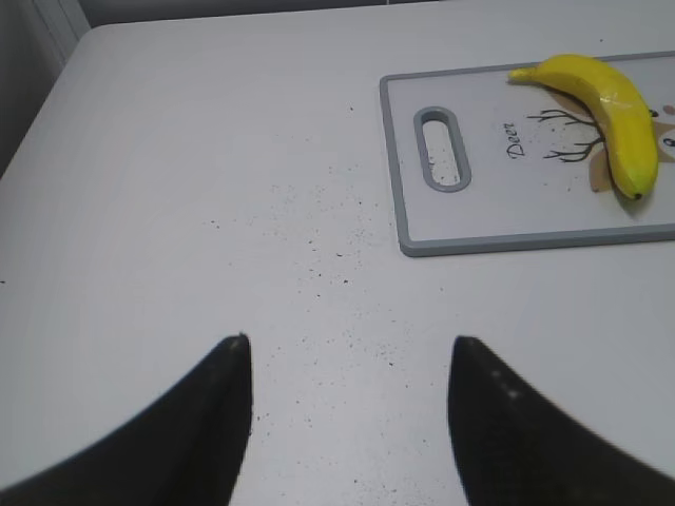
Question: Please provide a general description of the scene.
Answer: A pale, flat surface marked with small dark specks fills most of the view. At the upper right lies a light board with a grey border, a handle slot and a printed deer design, and a yellow banana rests on it. Two dark gripper fingers extend into the view from the bottom edge.

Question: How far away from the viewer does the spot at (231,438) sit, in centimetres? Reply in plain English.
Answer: About 10.2 centimetres.

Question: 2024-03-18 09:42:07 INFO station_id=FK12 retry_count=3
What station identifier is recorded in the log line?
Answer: The recorded station identifier is FK12.

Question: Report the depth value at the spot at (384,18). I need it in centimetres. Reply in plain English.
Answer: About 60.1 centimetres.

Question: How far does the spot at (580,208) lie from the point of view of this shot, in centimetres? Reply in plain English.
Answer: Depth: 40.2 centimetres.

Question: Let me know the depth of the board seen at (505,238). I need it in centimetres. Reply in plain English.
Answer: Around 38.8 centimetres.

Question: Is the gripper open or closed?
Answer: The gripper is open.

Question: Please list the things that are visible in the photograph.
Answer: A banana, a board, a speckled pale surface and two gripper fingers.

